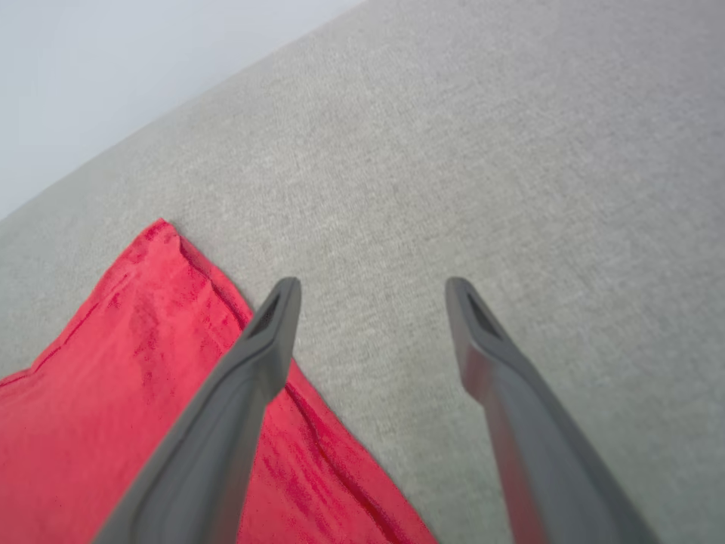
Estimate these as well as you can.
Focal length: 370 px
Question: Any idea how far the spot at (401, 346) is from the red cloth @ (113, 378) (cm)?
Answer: ~16.9 cm.

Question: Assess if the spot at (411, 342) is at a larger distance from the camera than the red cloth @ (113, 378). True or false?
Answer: False.

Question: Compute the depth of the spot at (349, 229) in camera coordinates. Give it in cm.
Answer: ~20.5 cm.

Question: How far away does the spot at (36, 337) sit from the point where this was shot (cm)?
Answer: ~27.0 cm.

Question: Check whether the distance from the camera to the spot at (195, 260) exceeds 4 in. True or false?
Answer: True.

